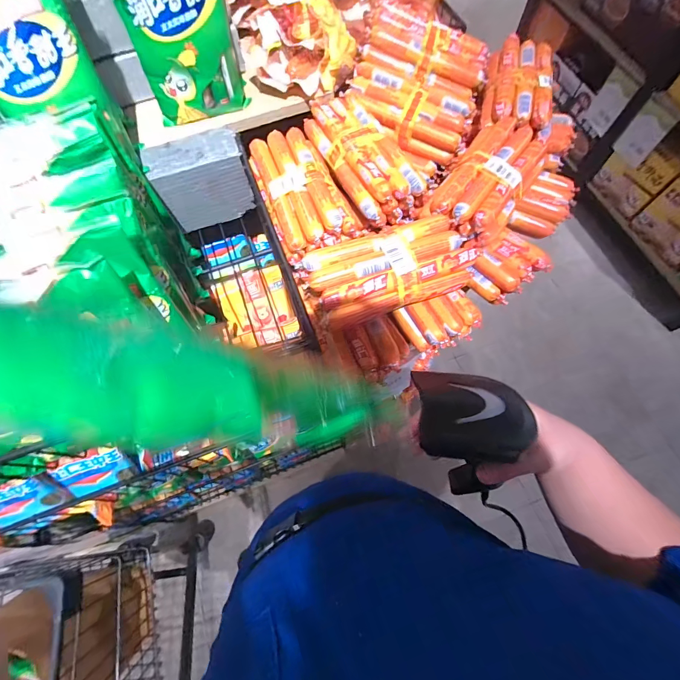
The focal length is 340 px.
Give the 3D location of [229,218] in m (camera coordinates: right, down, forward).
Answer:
(-0.156, -0.171, 0.486)

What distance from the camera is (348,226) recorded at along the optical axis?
35.8 cm

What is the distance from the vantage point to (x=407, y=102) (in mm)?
428

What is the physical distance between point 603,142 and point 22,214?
6.891 feet

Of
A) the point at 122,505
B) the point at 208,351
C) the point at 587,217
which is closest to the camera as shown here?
the point at 208,351

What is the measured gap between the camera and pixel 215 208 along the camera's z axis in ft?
1.52

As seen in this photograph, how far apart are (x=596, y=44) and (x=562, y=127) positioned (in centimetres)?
153.0

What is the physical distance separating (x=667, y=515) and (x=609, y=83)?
188.0cm

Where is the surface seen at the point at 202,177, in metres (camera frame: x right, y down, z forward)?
(-0.166, -0.195, 0.413)

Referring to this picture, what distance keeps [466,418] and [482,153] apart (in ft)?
0.95

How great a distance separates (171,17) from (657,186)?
1.90 metres

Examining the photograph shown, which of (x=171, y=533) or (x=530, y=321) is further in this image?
(x=530, y=321)

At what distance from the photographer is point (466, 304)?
37.3 cm

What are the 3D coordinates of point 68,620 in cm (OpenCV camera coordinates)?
(-42.4, 43.8, 53.8)

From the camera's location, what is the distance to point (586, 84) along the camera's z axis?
1527mm

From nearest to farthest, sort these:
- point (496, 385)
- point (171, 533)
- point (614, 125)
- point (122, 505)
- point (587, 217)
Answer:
point (496, 385) < point (122, 505) < point (171, 533) < point (614, 125) < point (587, 217)

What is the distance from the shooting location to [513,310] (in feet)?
5.12

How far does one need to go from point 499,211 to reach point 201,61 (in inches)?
13.74

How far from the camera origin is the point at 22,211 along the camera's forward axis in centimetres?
27.6

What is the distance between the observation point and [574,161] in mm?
1739

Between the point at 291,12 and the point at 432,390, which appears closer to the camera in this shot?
the point at 432,390

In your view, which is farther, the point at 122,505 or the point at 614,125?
the point at 614,125

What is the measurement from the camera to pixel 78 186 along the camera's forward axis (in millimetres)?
280
